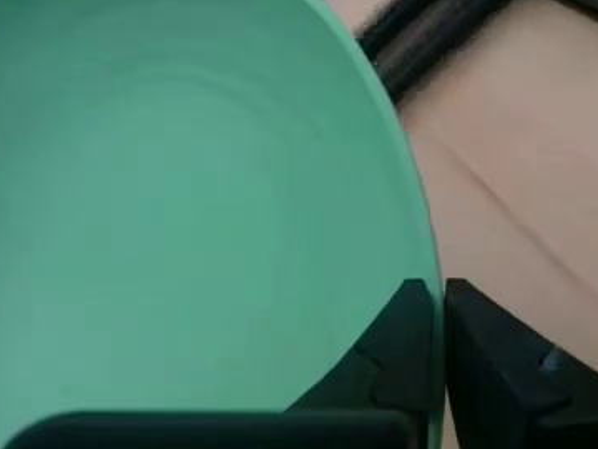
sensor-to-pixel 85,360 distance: 7.0 in
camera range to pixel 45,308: 7.3 in
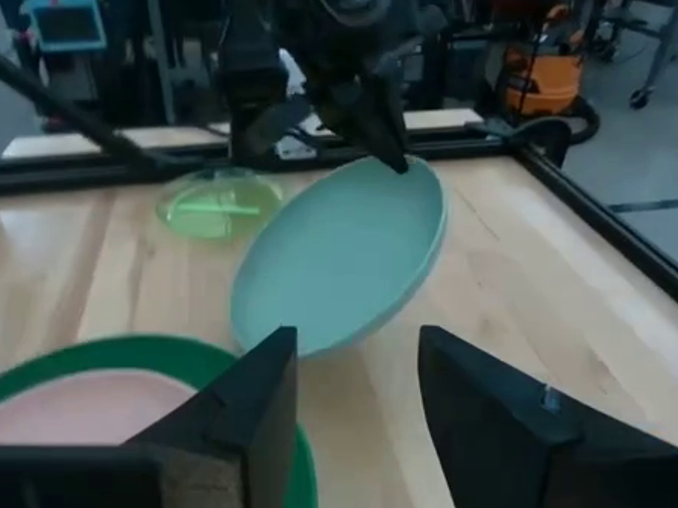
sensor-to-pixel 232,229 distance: 20.4 in
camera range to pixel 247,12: 20.9 in
